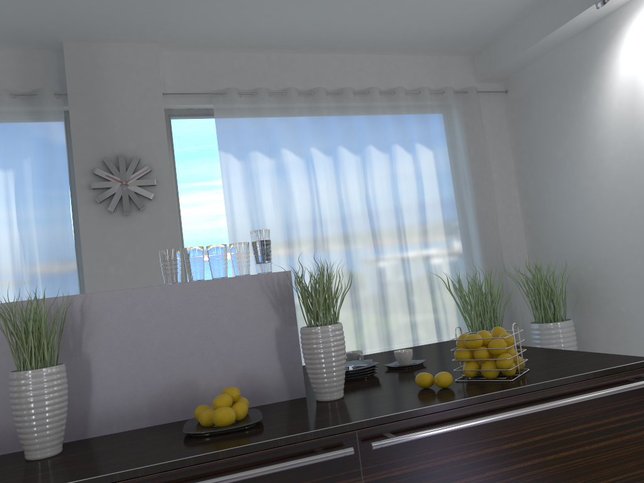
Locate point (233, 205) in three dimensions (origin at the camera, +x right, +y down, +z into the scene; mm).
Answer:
(-789, -317, 4983)

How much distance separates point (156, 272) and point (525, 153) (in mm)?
3888

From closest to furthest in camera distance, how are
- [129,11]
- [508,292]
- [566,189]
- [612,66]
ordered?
[129,11] → [612,66] → [566,189] → [508,292]

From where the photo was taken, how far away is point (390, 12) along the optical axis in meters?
4.80

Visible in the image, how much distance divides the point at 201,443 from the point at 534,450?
0.98 meters

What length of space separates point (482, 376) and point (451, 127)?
420 cm

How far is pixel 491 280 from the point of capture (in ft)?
17.4

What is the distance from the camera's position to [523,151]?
5858 mm

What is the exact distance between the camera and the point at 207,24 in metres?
4.62

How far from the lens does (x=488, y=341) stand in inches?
74.3

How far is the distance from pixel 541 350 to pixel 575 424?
24.0 inches

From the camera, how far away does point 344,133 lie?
212 inches

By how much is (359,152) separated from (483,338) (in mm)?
3719

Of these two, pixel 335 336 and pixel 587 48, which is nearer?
pixel 335 336

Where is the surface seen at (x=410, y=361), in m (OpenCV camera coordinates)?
(0.38, 0.51, 2.38)

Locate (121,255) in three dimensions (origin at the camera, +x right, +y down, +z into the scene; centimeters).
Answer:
(-163, 12, 454)

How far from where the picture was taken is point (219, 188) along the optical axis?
5134 millimetres

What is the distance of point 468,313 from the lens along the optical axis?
16.7 ft

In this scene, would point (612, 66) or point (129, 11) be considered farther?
point (612, 66)

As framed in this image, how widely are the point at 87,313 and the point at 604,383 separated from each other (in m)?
1.66

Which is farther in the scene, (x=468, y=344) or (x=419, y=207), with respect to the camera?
(x=419, y=207)

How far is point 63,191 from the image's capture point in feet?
14.8

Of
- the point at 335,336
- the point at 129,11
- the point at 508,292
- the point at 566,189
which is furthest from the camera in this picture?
the point at 508,292
